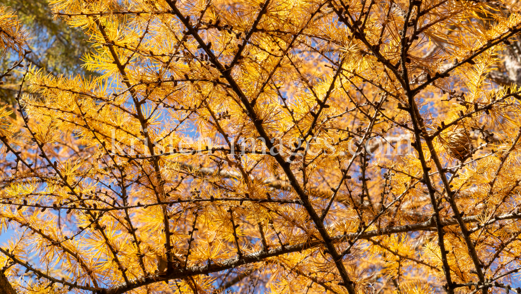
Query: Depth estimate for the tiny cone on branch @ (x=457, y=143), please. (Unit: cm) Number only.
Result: 46.8
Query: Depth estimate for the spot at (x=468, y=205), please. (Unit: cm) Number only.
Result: 53.0
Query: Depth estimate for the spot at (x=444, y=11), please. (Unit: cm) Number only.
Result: 36.3
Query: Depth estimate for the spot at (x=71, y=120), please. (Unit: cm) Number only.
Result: 51.1
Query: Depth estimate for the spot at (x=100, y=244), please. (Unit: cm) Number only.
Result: 52.7
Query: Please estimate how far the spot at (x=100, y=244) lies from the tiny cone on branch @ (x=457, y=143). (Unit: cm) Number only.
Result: 38.3
